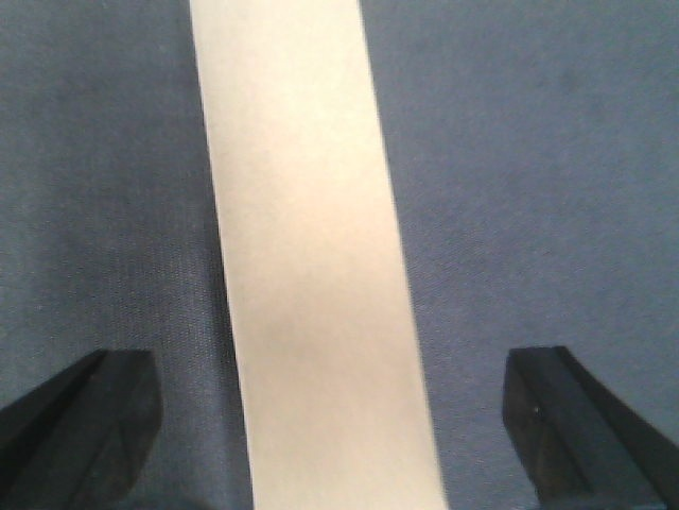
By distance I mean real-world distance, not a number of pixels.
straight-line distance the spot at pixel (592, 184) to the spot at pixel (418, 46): 5.2 inches.
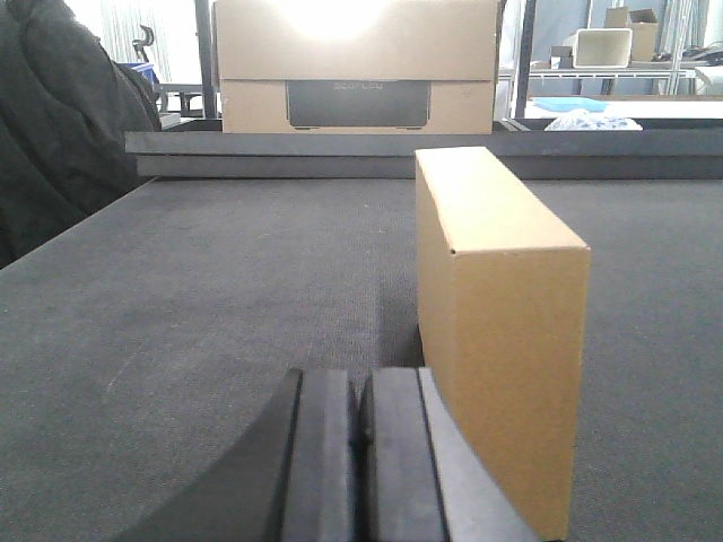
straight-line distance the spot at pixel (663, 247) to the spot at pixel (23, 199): 41.9 inches.
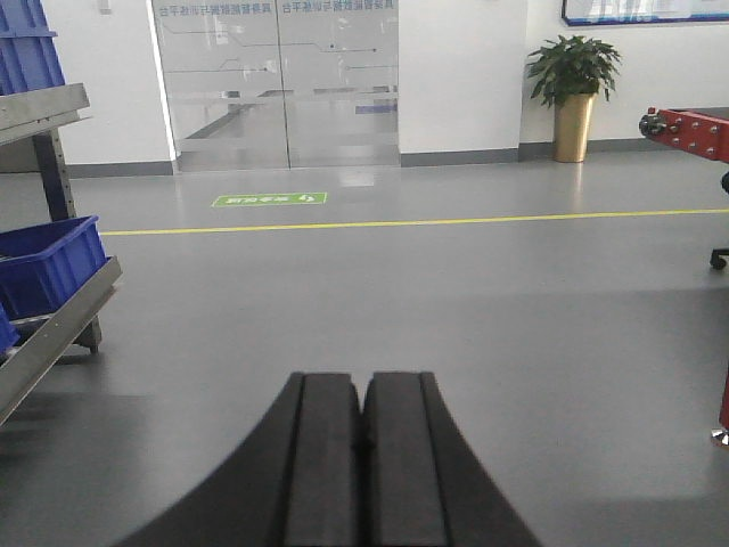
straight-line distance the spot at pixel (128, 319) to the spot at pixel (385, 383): 87.8 inches.
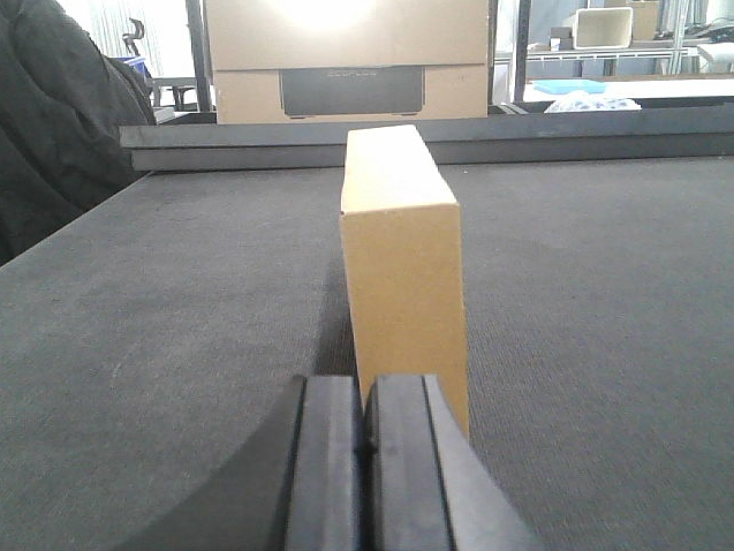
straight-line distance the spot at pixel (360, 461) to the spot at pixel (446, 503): 0.6 inches.
